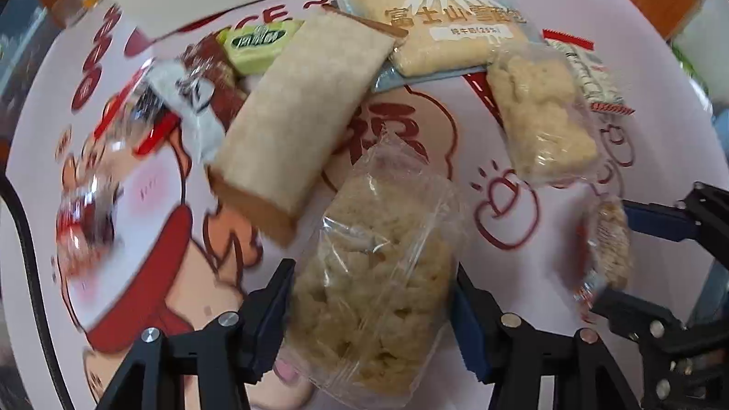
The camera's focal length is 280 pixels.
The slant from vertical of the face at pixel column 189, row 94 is 78 deg.
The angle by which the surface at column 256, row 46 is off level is 1 deg.
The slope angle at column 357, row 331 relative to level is 3 deg.
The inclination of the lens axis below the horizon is 75 deg.
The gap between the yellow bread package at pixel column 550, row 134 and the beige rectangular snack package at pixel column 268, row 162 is 60 millimeters.
